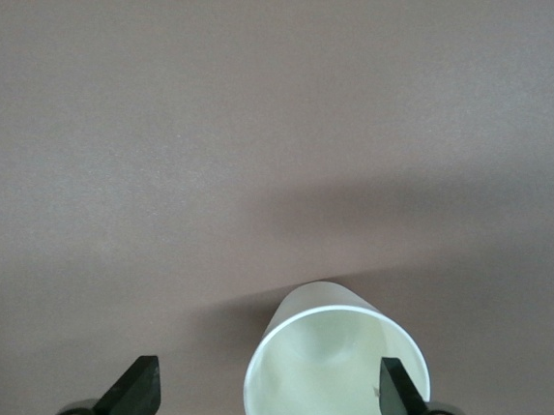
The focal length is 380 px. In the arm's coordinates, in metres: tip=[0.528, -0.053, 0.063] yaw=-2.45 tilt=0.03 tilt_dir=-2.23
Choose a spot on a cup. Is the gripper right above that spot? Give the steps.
Cup: pixel (312, 377)
Where the gripper would land: (272, 350)
Gap right in the picture ≈ 0.022 m
Gap up in the picture ≈ -0.028 m
Picture right, in the arm's axes = (cos(yaw), sin(yaw)) = (cos(-2.45), sin(-2.45)) = (-0.770, -0.638)
Picture up, in the arm's axes = (-sin(yaw), cos(yaw)) = (0.638, -0.770)
Move = gap right × picture right + gap up × picture up = 0.022 × (-0.770, -0.638) + (-0.028) × (0.638, -0.770) = (-0.035, 0.008) m
Target = tip + move = (0.528, -0.053) + (-0.035, 0.008) = (0.493, -0.045) m
Distance to move = √((-0.035)² + 0.008²) = 0.036 m
Lined up (within 0.02 m)? 0.036 ≥ 0.02, so no
